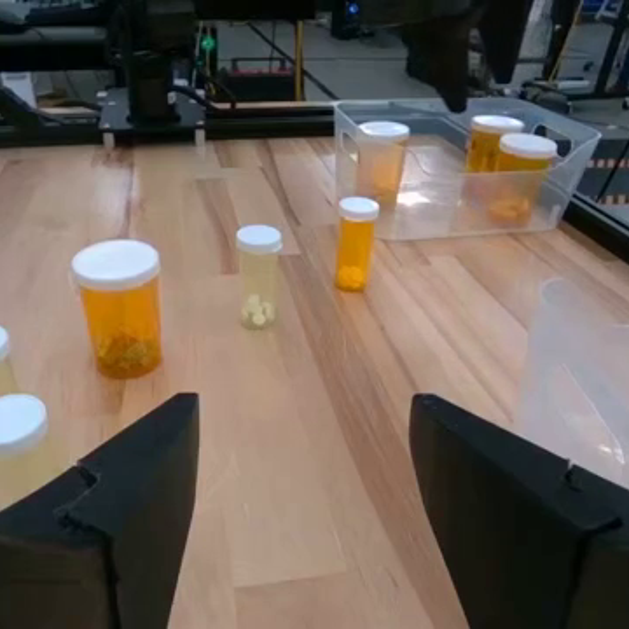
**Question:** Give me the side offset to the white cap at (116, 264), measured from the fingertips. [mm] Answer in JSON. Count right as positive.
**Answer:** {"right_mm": -87}

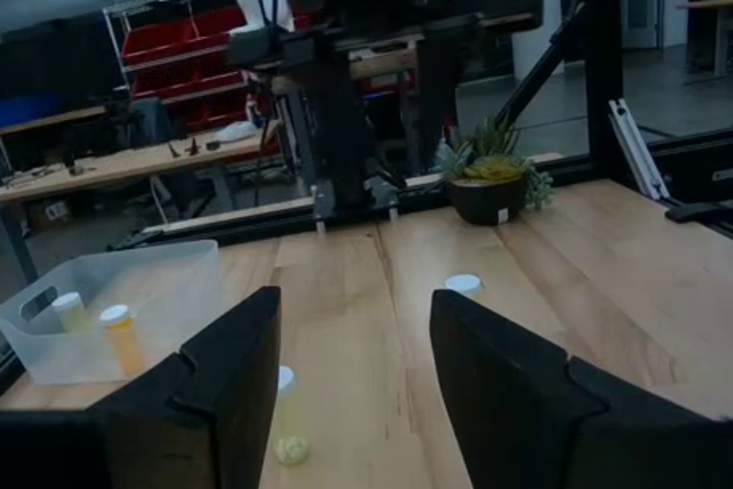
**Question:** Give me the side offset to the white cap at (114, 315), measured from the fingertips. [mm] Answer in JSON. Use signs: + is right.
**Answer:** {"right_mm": -196}

